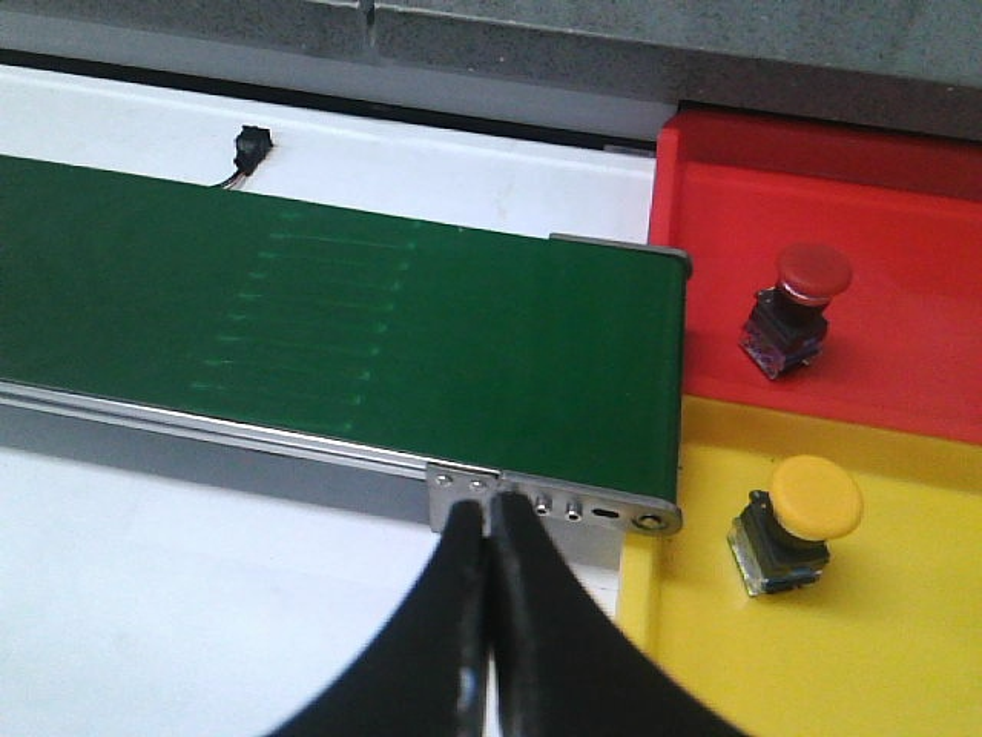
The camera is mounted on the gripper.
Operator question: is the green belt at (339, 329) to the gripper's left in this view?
Yep.
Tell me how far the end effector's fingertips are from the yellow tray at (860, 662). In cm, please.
30.8 cm away.
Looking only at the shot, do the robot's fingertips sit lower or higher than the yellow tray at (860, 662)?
In the shot, the robot's fingertips appear higher than the yellow tray at (860, 662).
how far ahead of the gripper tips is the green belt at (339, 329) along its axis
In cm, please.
25.9 cm along the approach axis.
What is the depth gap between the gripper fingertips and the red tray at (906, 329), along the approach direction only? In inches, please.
About 13.7 in along the axis.
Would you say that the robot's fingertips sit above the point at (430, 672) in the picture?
Yep.
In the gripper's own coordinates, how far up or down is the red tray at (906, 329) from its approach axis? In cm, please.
The up/down offset of the red tray at (906, 329) from the tool axis, in the gripper's frame, is 8.2 cm down.
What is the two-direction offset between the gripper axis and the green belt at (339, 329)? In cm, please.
The alignment correction needed for the green belt at (339, 329) in gripper coordinates is 7.8 cm to the left and 5.2 cm down.
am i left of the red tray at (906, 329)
Yep.
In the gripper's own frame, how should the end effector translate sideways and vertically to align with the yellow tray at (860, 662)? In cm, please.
The gripper should go 16.7 cm to the right and 18.6 cm down.
